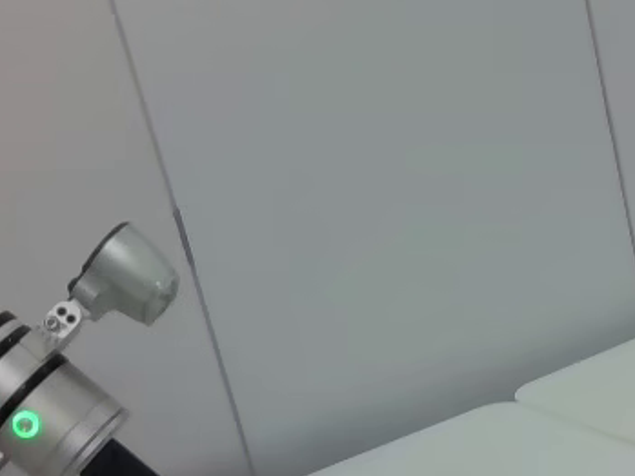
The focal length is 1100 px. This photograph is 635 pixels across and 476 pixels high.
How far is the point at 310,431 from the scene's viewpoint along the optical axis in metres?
0.934

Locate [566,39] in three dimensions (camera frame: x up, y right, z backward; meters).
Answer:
(0.175, 0.218, -0.960)

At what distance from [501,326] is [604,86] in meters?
0.235

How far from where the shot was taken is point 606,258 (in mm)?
1000

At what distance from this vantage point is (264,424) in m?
0.922

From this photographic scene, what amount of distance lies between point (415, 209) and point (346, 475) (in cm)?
23.6

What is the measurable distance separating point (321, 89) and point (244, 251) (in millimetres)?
145

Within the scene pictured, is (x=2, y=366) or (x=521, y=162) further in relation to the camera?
(x=521, y=162)

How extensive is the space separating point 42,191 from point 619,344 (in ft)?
1.743

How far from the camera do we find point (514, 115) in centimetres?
95.5

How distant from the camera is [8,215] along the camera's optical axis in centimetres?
84.4

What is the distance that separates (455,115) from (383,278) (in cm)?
15.3

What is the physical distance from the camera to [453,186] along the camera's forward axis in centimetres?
94.7

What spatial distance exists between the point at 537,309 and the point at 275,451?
0.267m

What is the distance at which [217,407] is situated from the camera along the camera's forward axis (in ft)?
2.985

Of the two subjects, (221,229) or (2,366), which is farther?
(221,229)

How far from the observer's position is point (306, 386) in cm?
92.9

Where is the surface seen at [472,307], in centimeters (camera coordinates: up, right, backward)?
(-6.2, 13.7, -96.6)

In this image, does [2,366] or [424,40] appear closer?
[2,366]

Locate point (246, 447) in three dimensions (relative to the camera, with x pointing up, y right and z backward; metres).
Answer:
(-0.175, -0.059, -0.920)

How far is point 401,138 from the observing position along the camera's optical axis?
928mm
